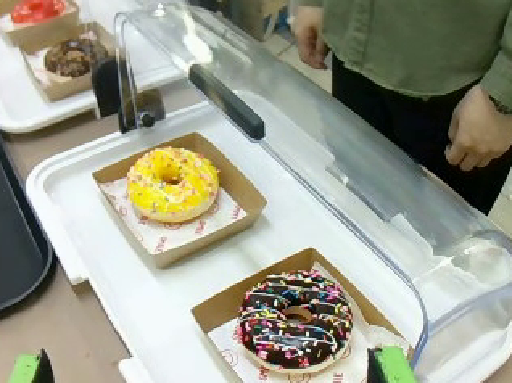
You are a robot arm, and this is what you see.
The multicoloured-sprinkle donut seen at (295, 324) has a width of 0.092 m.
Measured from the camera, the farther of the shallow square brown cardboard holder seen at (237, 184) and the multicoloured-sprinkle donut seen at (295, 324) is the shallow square brown cardboard holder.
